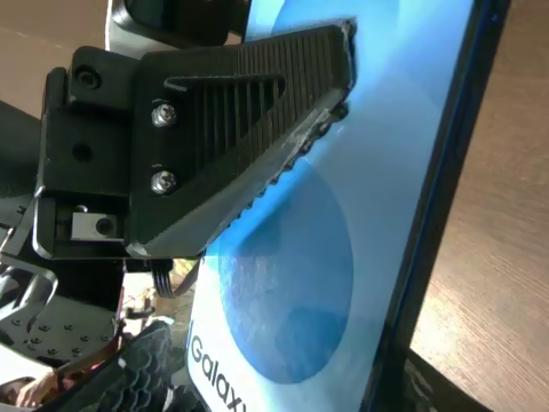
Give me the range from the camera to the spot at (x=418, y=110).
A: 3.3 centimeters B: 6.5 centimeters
B
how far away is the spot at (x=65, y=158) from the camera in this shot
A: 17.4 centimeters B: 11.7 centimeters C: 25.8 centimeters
B
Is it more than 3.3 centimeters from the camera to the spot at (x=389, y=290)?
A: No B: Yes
B
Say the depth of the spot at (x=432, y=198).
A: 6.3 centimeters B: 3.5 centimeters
A
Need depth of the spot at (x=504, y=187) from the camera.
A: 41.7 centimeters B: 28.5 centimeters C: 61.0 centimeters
B
